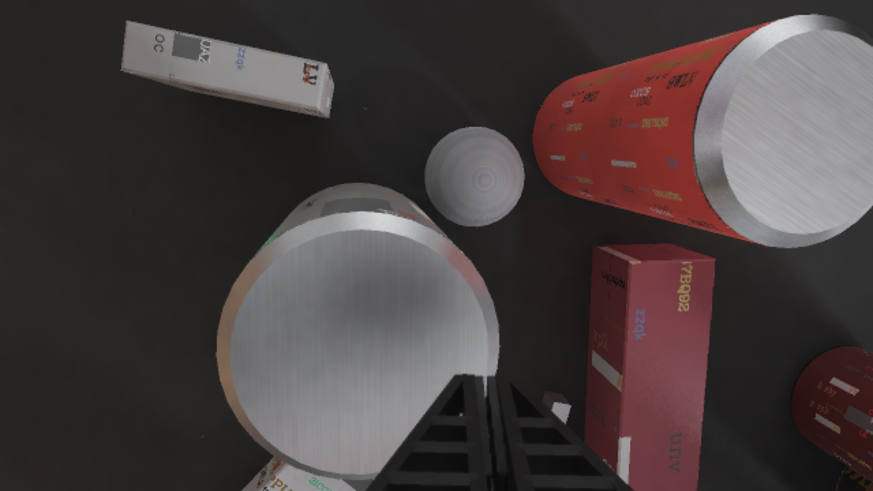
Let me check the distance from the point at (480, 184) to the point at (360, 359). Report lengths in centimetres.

~9.2 centimeters

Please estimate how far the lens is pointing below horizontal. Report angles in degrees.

~77°

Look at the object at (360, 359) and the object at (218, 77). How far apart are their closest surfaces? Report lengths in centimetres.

~2.7 centimeters

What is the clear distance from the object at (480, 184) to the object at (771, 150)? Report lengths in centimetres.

~1.1 centimeters

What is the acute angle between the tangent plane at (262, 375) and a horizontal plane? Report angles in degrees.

~0°

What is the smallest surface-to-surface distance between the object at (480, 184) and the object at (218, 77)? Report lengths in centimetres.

~4.2 centimeters

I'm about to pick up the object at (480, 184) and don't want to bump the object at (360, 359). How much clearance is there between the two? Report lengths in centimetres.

~0.4 centimeters

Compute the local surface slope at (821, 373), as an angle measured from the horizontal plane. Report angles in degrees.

~90°

